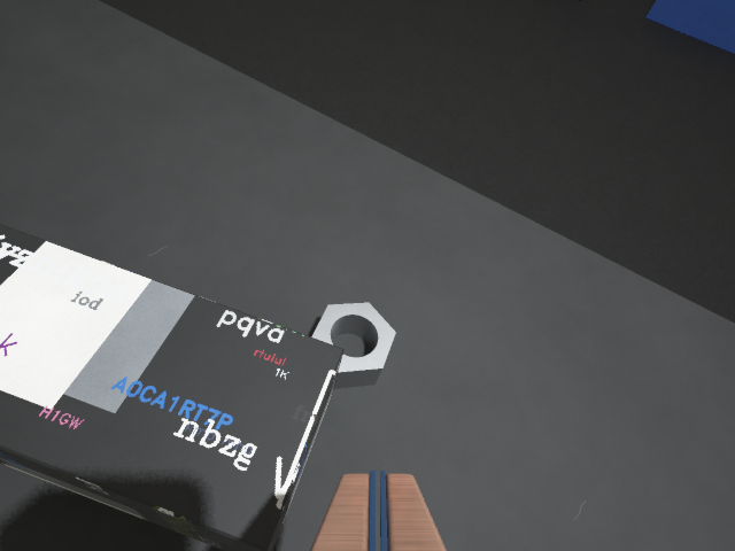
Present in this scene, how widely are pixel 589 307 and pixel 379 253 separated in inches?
5.58

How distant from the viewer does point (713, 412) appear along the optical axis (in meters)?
0.271

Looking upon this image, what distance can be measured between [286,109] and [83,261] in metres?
0.223

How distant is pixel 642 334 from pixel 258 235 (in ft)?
0.826

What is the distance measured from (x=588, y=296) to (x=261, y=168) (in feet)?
0.785

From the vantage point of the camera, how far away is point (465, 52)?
2090mm

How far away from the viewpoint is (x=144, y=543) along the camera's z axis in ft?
0.610

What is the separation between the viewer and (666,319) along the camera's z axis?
0.308 meters

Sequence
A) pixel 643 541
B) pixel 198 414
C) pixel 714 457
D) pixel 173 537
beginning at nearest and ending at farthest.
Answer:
pixel 198 414 → pixel 173 537 → pixel 643 541 → pixel 714 457

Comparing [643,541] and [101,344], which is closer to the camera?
[101,344]

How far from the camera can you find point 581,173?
1693 millimetres

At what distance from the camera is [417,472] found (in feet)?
0.726

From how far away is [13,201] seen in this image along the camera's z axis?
0.272 metres

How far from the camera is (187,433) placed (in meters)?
0.161

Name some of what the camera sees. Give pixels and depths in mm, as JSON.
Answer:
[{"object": "box", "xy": [154, 395], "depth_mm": 167}, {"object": "nut", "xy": [364, 328], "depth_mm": 251}]

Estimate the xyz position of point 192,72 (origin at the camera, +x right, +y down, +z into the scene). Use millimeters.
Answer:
(-142, -165, 377)

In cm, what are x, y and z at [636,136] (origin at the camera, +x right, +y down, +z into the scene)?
(111.6, -57.8, 192.0)

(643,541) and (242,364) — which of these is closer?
(242,364)
